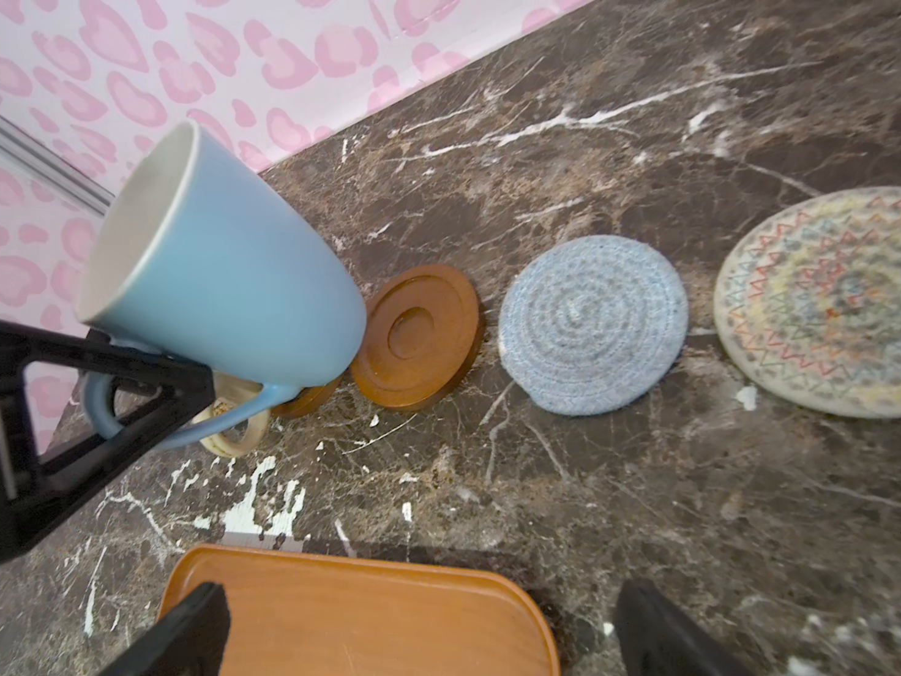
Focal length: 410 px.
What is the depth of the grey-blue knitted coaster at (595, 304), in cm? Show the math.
Real size ≈ 10.5 cm
Opposite edges: (535, 259), (651, 386)
Size in the image = sqrt((651 - 535)^2 + (386 - 259)^2) = 172 px
Depth = focal length * real size / size in the image = 410 * 10.5 / 172 = 25.0 cm
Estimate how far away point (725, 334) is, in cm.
20.0
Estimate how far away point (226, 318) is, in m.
0.156
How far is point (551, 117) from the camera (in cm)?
32.6
